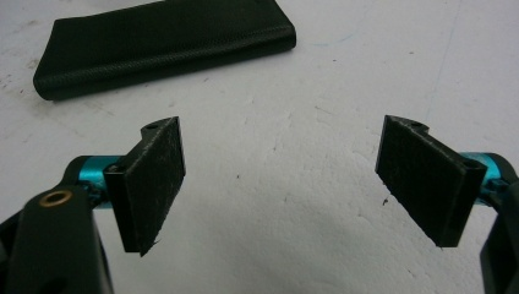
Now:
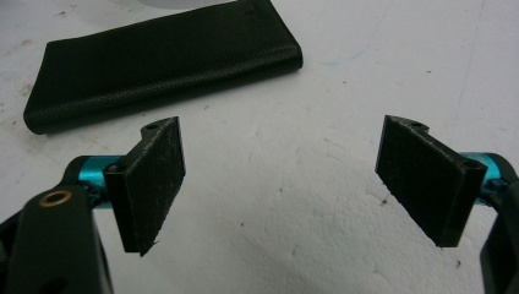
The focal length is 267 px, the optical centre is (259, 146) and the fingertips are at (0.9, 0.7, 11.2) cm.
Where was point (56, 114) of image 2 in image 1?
[65, 80]
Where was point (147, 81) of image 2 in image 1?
[151, 52]
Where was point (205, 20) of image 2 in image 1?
[206, 2]
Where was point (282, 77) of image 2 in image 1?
[277, 55]
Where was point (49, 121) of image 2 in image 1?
[57, 87]
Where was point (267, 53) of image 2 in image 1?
[263, 31]
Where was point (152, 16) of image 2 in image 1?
[155, 2]
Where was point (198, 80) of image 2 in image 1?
[199, 53]
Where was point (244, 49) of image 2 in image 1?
[242, 28]
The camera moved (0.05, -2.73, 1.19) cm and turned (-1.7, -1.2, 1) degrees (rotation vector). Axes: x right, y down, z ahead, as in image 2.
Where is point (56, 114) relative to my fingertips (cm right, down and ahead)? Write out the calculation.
Same point in image 1: (65, 80)
Lens distortion: small
Corrected for the turn = (65, 80) rotated by (1.7, 1.2, -1) degrees = (71, 76)
Disparity in y = 76 - 114 = -38 px
Pixels from centre = 76 - 146 = -70 px
Depth = (focal length * move down - pixels from centre * move ahead) / disparity = (267 * (-2.73) - (-70) * 1.19) / (-38) = (-728.91 - (-83.3)) / (-38) = -645.61 / (-38) = 17.0 cm
Right of the camera = (x - centre x) * depth / focal length = (56 - 259) * 17.0 / 267 = -12.9 cm
Down from the camera = (y - centre y) * depth / focal length = (114 - 146) * 17.0 / 267 = -2.0 cm
From the fingertips = (right, down, depth) - fingertips = (-12.9, -2.0, 17.0) - (0.9, 0.7, 11.2) = (-13.8, -2.7, 5.8) cm
Between the fingers? no
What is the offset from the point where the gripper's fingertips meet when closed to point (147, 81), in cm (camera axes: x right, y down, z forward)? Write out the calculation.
Same point in image 1: (151, 52)
Lens distortion: small
Corrected for the turn = (151, 52) rotated by (1.7, 1.2, -1) degrees = (155, 46)
Disparity in y = 46 - 81 = -35 px
Pixels from centre = 46 - 146 = -100 px
Depth = (focal length * move down - pixels from centre * move ahead) / disparity = (267 * (-2.73) - (-100) * 1.19) / (-35) = (-728.91 - (-119)) / (-35) = -609.91 / (-35) = 17.4 cm
Right of the camera = (x - centre x) * depth / focal length = (147 - 259) * 17.4 / 267 = -7.3 cm
Down from the camera = (y - centre y) * depth / focal length = (81 - 146) * 17.4 / 267 = -4.2 cm
From the fingertips = (right, down, depth) - fingertips = (-7.3, -4.2, 17.4) - (0.9, 0.7, 11.2) = (-8.2, -4.9, 6.2) cm
Between the fingers? no
